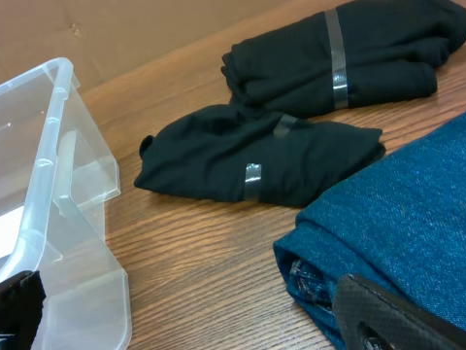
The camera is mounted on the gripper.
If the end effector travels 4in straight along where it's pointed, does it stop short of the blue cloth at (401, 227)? No
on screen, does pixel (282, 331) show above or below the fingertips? In the shot, pixel (282, 331) is below the fingertips.
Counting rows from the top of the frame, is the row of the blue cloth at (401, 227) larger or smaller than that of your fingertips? The row number is smaller for the blue cloth at (401, 227).
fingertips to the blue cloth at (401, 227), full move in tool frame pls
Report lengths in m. It's 0.109m to the right, 0.021m down and 0.064m forward.
